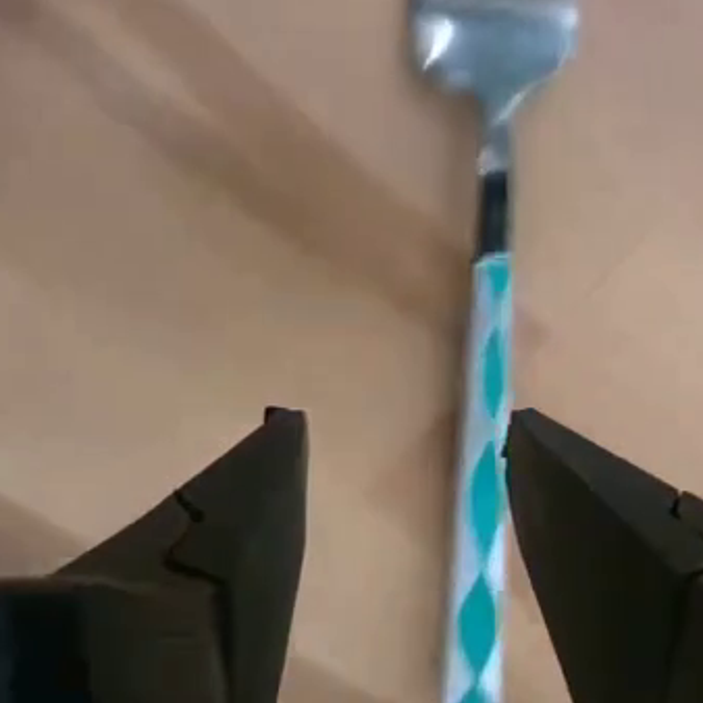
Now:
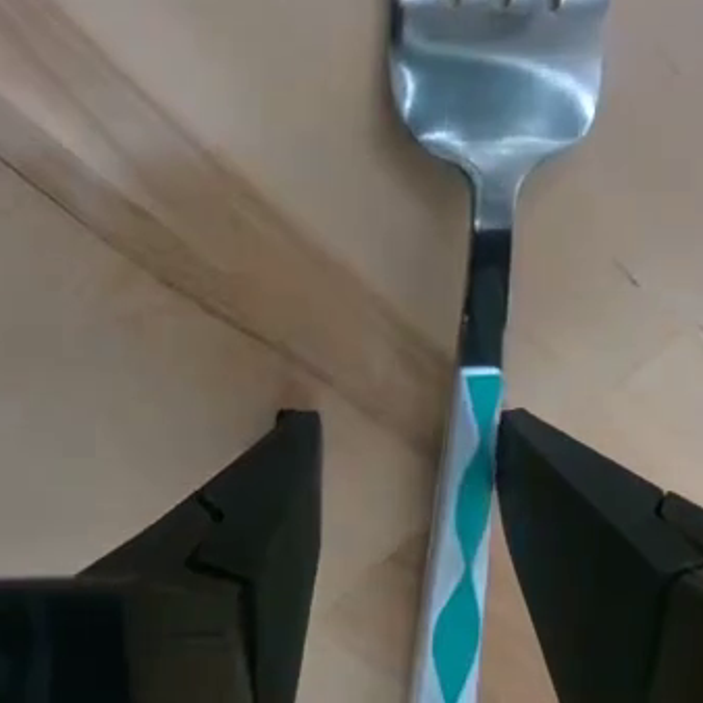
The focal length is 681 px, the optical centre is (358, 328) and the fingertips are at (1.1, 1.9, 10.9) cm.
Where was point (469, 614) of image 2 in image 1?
[494, 481]
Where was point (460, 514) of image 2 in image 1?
[482, 383]
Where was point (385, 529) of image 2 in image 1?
[420, 410]
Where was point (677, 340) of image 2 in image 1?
[653, 234]
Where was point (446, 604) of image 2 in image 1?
[474, 468]
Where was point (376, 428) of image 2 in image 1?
[409, 321]
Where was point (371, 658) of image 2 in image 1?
[412, 530]
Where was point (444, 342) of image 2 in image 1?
[461, 243]
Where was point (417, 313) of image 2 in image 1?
[437, 218]
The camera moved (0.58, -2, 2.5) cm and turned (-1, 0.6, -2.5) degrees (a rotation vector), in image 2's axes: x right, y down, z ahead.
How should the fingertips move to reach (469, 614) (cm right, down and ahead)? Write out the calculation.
Same point in image 1: (494, 481)
Lens distortion: small
Corrected for the turn = (494, 481) rotated by (1, -0.6, 2.5) degrees = (480, 474)
Parallax in y = 474 - 614 = -140 px
Pixels from centre = 474 - 328 = 146 px
Depth = (focal length * move down - pixels from centre * move ahead) / parallax = (681 * (-2) - 146 * 2.5) / (-140) = (-1362 - 365) / (-140) = -1727 / (-140) = 12.3 cm
Right of the camera = (x - centre x) * depth / focal length = (469 - 358) * 12.3 / 681 = 2.0 cm
Down from the camera = (y - centre y) * depth / focal length = (614 - 328) * 12.3 / 681 = 5.2 cm
Offset = (right, down, depth) - fingertips = (2.0, 5.2, 12.3) - (1.1, 1.9, 10.9) = (0.9, 3.3, 1.4) cm
Between the fingers? no
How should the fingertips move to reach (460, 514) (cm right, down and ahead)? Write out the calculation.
Same point in image 1: (482, 383)
Lens distortion: small
Corrected for the turn = (482, 383) rotated by (1, -0.6, 2.5) degrees = (472, 376)
Parallax in y = 376 - 514 = -138 px
Pixels from centre = 376 - 328 = 48 px
Depth = (focal length * move down - pixels from centre * move ahead) / parallax = (681 * (-2) - 48 * 2.5) / (-138) = (-1362 - 120) / (-138) = -1482 / (-138) = 10.7 cm
Right of the camera = (x - centre x) * depth / focal length = (460 - 358) * 10.7 / 681 = 1.6 cm
Down from the camera = (y - centre y) * depth / focal length = (514 - 328) * 10.7 / 681 = 2.9 cm
Offset = (right, down, depth) - fingertips = (1.6, 2.9, 10.7) - (1.1, 1.9, 10.9) = (0.5, 1.0, -0.2) cm
Between the fingers? yes
